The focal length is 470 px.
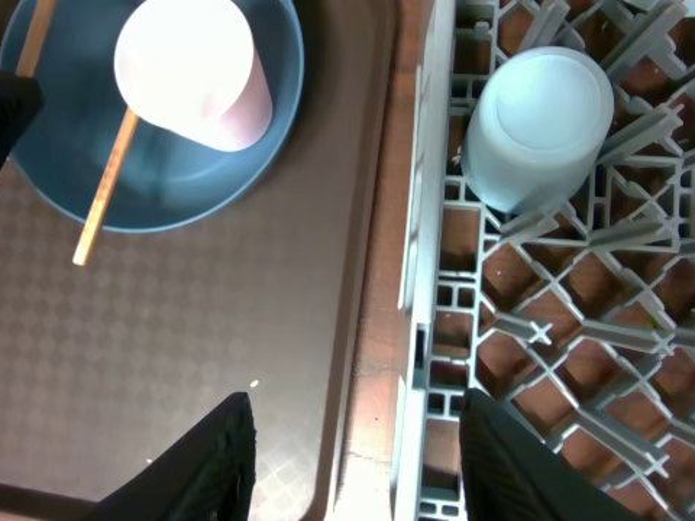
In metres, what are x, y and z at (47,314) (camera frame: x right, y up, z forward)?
(-0.216, -0.039, 0.335)

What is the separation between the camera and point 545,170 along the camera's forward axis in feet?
0.698

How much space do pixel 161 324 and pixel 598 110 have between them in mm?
290

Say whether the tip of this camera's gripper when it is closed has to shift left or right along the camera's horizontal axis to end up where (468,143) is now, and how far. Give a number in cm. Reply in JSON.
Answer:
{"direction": "right", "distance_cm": 6.6}

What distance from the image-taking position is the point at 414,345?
8.30 inches

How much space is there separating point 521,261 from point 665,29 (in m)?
0.143

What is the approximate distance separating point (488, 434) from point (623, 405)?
268 mm

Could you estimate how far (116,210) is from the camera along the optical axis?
308 millimetres

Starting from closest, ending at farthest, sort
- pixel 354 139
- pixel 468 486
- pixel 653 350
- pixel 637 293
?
pixel 468 486 < pixel 653 350 < pixel 637 293 < pixel 354 139

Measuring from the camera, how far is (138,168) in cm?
33.1

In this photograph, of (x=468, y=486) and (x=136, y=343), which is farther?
(x=136, y=343)

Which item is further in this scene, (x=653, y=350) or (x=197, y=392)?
(x=197, y=392)

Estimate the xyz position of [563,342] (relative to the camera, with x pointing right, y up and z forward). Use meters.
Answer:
(0.137, -0.052, 0.296)

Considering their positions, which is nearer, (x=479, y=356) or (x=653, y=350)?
(x=653, y=350)

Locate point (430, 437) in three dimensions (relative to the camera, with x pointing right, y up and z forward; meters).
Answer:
(0.053, -0.113, 0.300)

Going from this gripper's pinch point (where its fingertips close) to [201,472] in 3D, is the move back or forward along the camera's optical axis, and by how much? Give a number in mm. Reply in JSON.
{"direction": "back", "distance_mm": 31}

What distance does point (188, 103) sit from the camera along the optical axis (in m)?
0.243

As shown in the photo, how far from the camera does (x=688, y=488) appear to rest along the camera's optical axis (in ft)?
0.925

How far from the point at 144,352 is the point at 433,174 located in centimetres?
23.6

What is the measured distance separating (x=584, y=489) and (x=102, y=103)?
375 millimetres

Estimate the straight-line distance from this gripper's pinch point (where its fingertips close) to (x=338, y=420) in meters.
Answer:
0.217

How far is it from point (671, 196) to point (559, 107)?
0.126 m

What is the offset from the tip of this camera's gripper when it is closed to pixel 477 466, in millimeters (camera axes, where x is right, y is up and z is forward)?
(24, -2, -12)

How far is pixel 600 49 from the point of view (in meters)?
0.305

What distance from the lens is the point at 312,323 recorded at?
31.5 cm

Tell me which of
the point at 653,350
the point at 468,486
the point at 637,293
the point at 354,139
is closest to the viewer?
the point at 468,486

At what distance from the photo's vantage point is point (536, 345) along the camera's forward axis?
0.296 metres
